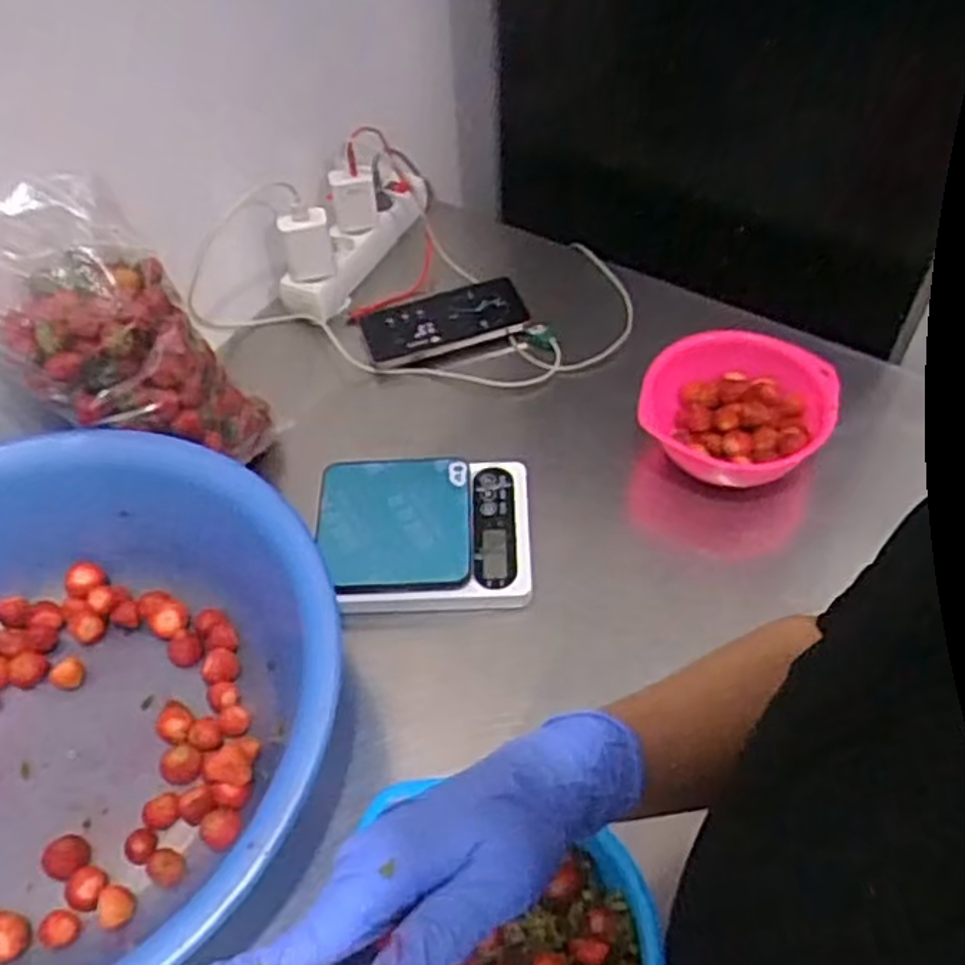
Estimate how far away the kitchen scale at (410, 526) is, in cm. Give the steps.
Opposite edges: (315, 536), (531, 536)
Actual size ≈ 17.8 cm
Size in the image = 531 - 315 = 216 px
Focal length ≈ 900 px
Distance = focal length · actual size / size in the image = 900 · 17.8 / 216 = 74.2 cm
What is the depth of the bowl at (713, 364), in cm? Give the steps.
Opposite edges: (637, 405), (841, 405)
Actual size ≈ 17.5 cm
Size in the image = 841 - 637 = 204 px
Distance = focal length · actual size / size in the image = 900 · 17.5 / 204 = 77.2 cm
